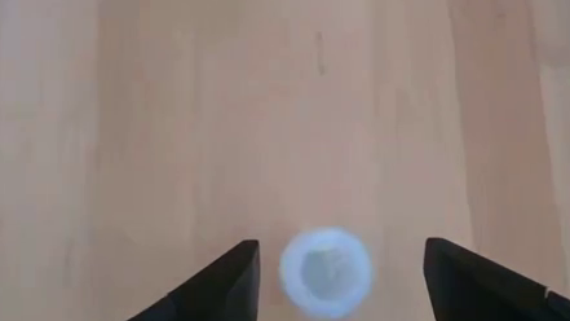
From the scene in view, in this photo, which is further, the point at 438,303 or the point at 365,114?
the point at 365,114

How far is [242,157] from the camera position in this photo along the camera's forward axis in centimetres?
21.5

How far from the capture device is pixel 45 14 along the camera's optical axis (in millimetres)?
228

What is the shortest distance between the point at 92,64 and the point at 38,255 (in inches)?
3.87

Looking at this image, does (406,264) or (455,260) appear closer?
(455,260)

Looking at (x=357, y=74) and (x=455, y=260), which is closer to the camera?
(x=455, y=260)

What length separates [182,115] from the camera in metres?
0.22

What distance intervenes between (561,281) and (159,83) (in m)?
0.23

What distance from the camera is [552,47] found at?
0.23 m

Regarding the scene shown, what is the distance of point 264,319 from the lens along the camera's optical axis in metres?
0.20

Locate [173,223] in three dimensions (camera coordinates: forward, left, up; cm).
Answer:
(20.7, 5.4, -3.1)

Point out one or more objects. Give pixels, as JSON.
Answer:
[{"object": "small translucent medicine bottle", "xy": [326, 271]}]

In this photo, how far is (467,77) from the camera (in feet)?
0.75

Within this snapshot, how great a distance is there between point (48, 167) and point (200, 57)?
93 millimetres

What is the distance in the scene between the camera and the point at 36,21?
22.7cm

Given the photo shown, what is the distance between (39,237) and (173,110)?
0.289 feet

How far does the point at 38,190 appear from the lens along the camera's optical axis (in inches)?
8.19

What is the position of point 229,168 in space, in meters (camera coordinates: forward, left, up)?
(0.213, 0.027, -0.005)
